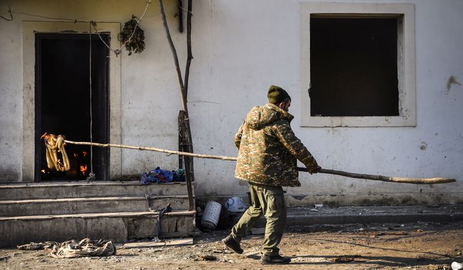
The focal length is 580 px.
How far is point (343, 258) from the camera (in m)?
6.699
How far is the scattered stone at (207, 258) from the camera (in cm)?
688.7
